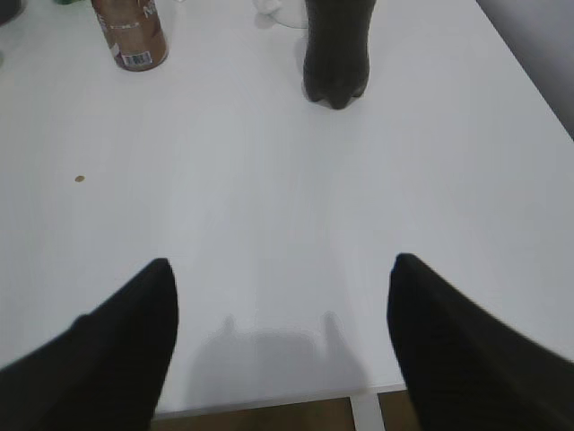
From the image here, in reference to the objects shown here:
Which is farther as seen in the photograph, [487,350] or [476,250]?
[476,250]

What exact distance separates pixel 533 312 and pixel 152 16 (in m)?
0.390

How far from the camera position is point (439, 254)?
0.999 feet

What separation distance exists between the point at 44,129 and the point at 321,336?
301 mm

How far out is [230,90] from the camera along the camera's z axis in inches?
16.36

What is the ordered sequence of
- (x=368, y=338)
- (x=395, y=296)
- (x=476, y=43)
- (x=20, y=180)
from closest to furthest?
(x=395, y=296) → (x=368, y=338) → (x=20, y=180) → (x=476, y=43)

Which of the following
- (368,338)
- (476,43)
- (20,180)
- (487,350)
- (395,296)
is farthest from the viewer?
(476,43)

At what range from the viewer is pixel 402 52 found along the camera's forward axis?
441 millimetres

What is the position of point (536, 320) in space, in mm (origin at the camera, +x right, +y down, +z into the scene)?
(154, 75, 276)

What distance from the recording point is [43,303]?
0.289 m

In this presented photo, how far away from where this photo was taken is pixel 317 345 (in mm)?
269

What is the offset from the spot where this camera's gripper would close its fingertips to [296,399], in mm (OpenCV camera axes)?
(5, 88, 131)

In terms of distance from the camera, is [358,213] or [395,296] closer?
[395,296]

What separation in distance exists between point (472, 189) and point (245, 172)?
0.176 metres

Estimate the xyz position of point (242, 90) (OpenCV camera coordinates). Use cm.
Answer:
(-4.4, -10.2, 41.5)

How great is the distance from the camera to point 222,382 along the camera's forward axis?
0.848ft

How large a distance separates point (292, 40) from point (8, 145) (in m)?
0.282

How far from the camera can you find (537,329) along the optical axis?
273mm

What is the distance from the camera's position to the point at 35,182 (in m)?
0.353

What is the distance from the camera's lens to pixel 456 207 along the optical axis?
0.328 metres

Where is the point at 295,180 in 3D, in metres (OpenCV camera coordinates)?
(0.005, -0.014, 0.347)

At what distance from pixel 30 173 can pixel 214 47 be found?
21.4 cm

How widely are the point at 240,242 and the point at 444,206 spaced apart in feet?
0.501

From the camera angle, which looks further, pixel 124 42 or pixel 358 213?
pixel 124 42

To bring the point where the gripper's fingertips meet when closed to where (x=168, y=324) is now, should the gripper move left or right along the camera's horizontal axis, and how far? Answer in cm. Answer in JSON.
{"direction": "left", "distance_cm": 3.0}

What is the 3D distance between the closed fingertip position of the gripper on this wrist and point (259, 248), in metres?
0.191

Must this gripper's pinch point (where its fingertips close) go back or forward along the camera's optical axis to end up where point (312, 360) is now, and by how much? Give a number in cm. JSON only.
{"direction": "forward", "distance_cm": 14.3}
